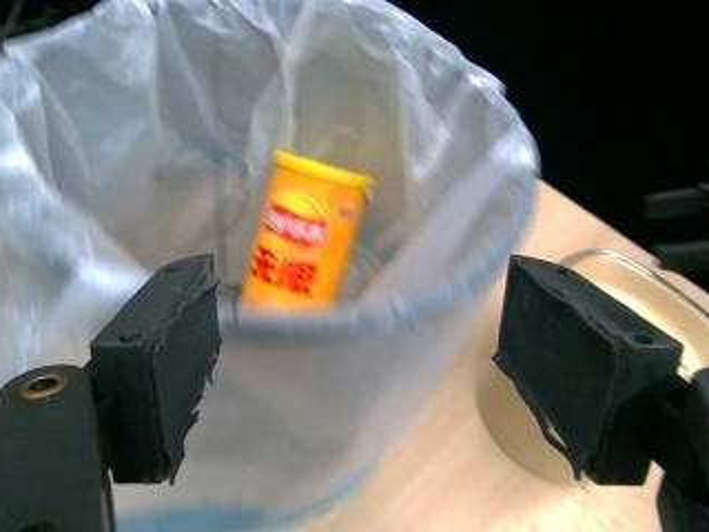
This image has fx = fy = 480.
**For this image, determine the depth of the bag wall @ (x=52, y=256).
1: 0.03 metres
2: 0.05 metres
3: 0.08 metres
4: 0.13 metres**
4: 0.13 metres

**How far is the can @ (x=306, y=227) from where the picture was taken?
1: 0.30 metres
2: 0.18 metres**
1: 0.30 metres

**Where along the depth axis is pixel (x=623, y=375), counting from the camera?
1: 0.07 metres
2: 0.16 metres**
1: 0.07 metres

